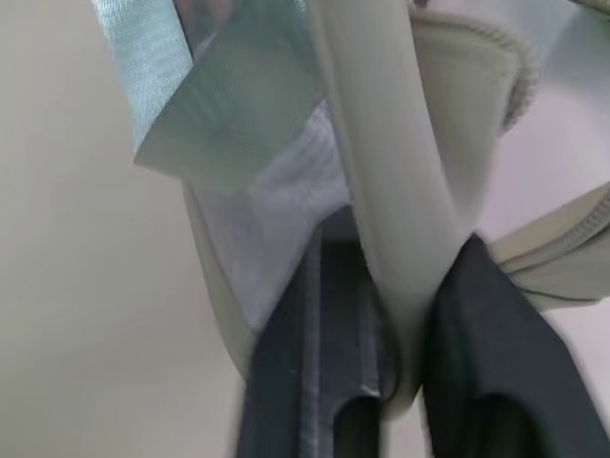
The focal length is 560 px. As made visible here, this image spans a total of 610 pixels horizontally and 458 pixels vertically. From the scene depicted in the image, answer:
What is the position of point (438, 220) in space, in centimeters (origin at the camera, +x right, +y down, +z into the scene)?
(1.6, -0.1, 6.7)

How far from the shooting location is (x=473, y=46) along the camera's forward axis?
7.8 cm

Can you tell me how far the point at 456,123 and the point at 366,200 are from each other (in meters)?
0.024

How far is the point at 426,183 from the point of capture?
6.6 centimetres

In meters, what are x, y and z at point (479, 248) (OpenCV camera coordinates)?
(0.022, 0.002, 0.071)

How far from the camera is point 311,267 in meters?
0.069

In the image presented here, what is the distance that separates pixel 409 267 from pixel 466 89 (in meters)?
0.030

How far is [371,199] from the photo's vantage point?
0.217ft

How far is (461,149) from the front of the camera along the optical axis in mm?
81

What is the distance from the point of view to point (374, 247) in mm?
68

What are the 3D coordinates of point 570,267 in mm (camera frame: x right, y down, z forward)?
(47, 7, 99)

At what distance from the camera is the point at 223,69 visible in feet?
0.332

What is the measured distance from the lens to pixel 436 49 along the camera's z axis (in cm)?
8.0

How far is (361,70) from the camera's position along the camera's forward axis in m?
0.063
